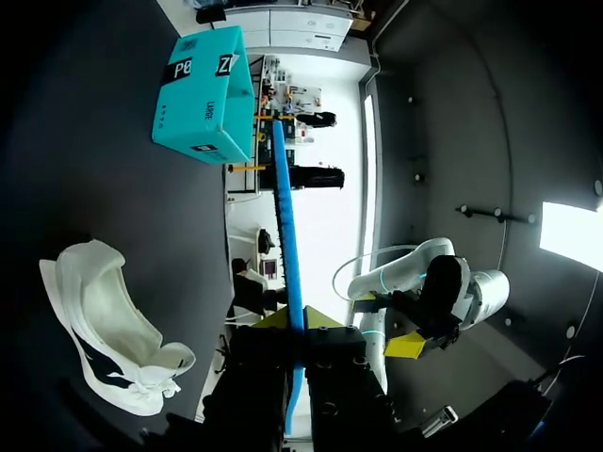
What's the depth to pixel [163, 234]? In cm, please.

36.6 centimeters.

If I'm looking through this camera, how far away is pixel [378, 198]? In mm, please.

2987 millimeters.

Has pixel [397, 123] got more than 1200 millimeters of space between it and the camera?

Yes.

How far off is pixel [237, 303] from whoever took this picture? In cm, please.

218.5 centimeters.

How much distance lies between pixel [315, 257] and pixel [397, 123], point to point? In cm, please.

278.9 centimeters.

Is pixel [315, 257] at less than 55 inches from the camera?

No.

